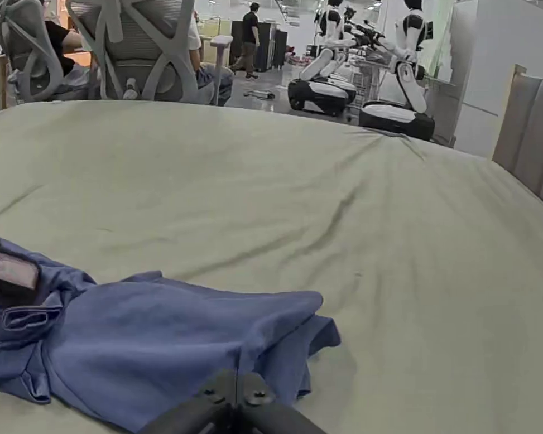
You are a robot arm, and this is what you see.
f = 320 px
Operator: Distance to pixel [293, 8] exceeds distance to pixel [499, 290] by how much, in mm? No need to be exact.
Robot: 6051
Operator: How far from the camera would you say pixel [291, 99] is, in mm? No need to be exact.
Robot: 3556
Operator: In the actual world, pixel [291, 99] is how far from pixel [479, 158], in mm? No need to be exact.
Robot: 2870
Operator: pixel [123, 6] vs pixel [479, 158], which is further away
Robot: pixel [479, 158]
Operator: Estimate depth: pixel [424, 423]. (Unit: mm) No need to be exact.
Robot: 194
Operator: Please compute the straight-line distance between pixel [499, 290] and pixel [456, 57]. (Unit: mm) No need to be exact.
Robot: 3328
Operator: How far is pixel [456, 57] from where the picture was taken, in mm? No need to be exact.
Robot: 2677
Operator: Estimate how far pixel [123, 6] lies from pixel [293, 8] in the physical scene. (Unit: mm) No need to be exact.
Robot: 7005
